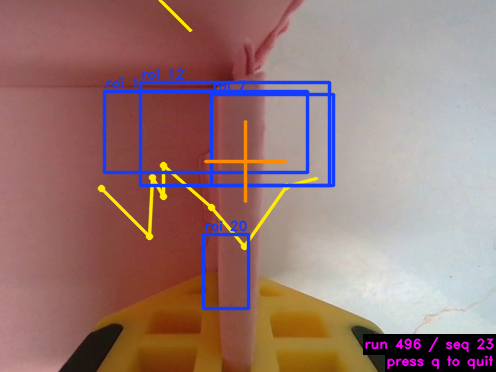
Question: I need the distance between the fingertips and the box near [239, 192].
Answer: 0.057 metres

